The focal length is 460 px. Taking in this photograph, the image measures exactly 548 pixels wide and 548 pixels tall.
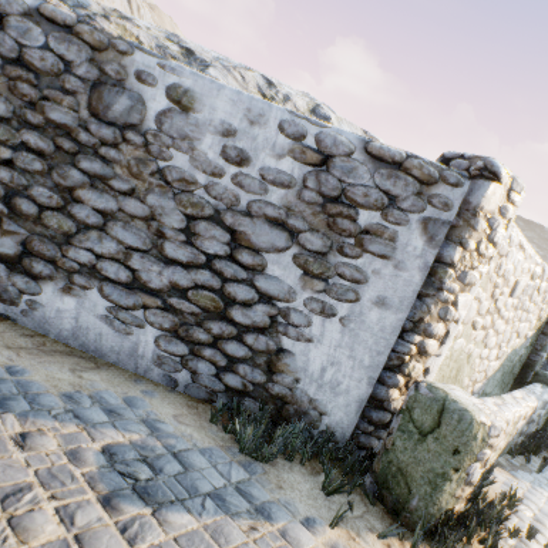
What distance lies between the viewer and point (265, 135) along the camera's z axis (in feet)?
14.2

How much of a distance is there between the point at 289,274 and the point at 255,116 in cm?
146

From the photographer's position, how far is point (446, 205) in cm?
412

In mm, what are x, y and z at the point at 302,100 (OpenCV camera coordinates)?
(941, -5264, 14637)

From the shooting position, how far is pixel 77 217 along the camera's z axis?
183 inches

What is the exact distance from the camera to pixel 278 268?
14.5ft

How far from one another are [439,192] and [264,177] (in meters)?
1.61

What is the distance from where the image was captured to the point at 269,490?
3.54 meters

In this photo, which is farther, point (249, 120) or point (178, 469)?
point (249, 120)

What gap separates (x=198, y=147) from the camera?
4.44 metres

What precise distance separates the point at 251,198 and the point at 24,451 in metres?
2.73

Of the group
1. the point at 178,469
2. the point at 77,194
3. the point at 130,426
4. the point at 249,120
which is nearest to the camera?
the point at 178,469

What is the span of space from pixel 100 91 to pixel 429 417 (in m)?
4.19

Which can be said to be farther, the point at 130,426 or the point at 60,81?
the point at 60,81

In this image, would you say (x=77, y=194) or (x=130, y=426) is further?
(x=77, y=194)

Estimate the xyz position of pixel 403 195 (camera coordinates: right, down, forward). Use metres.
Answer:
(1.19, -0.70, 4.17)

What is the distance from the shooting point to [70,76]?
4.56 metres

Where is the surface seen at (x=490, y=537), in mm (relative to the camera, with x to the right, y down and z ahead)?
(1898, 2306, 3639)

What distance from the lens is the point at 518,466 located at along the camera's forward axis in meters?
6.25

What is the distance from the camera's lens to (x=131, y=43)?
177 inches

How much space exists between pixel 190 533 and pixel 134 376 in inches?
83.1

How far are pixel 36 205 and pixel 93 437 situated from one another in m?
2.46

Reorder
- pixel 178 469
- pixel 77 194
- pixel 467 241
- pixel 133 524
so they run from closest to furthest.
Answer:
pixel 133 524
pixel 178 469
pixel 467 241
pixel 77 194
